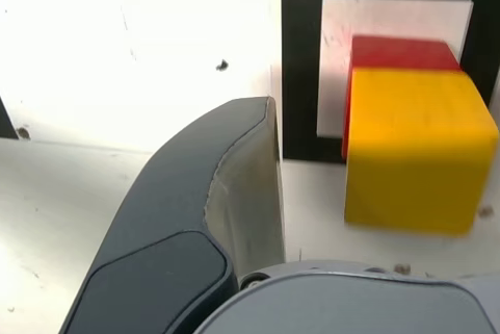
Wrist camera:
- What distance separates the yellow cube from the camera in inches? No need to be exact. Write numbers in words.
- four inches
